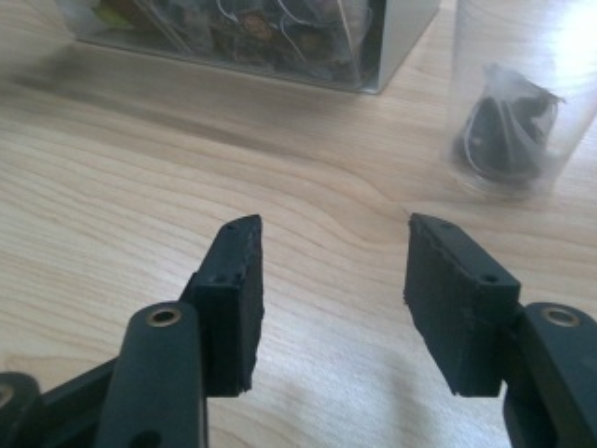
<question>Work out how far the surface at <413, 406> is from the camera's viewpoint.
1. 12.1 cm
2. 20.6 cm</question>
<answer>1</answer>
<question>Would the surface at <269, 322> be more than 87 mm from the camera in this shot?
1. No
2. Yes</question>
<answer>2</answer>
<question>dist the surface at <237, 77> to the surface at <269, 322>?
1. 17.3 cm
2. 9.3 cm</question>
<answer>1</answer>
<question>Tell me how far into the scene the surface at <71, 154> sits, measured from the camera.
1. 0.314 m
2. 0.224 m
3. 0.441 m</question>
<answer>2</answer>
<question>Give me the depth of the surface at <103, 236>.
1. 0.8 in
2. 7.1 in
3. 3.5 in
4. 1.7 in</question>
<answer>2</answer>
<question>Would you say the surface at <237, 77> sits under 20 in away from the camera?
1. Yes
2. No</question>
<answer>1</answer>
